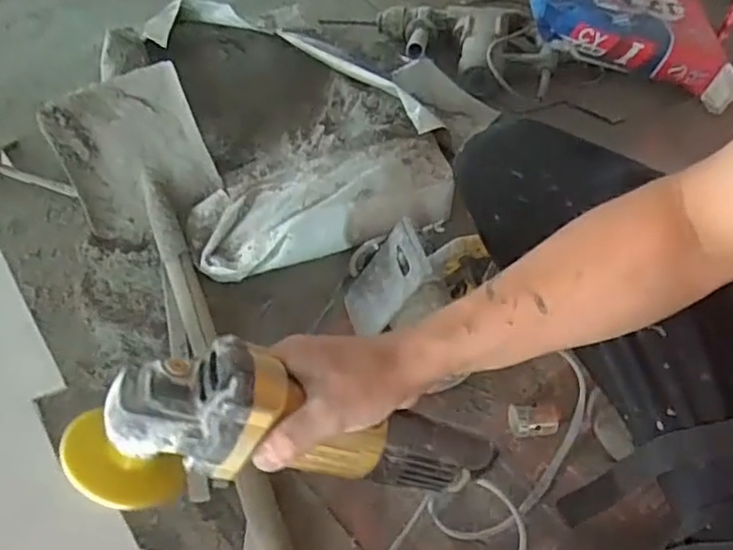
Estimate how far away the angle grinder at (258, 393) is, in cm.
42.9
